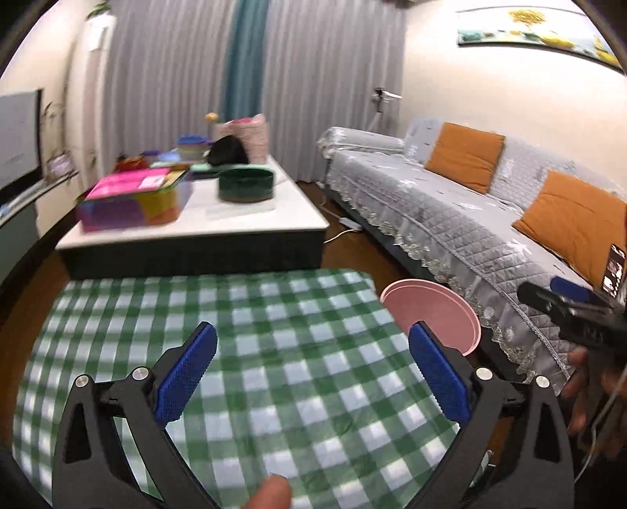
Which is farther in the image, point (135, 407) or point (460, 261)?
point (460, 261)

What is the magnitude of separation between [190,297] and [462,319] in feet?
1.969

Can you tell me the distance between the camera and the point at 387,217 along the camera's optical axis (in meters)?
1.109

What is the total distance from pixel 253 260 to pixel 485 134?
1492mm

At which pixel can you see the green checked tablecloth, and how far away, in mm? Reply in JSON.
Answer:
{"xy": [250, 313], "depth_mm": 377}

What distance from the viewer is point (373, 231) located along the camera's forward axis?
4.136 feet

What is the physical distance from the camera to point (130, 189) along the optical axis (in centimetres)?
36.4

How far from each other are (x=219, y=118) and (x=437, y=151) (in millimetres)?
1749

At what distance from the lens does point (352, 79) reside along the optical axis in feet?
6.142

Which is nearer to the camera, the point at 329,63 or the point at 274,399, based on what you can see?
the point at 274,399

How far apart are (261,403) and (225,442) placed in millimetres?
70

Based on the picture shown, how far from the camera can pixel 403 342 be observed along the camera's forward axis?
0.351m

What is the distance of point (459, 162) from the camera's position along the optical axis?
1201mm

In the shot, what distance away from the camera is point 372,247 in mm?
1294

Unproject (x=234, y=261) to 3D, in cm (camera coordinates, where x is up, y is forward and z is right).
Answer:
(-1.1, 43.3, -14.7)

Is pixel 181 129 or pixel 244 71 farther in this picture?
pixel 181 129

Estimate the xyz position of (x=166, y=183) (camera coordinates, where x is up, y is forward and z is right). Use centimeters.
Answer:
(14.6, 40.5, -29.6)

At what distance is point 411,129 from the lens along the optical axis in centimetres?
176.1
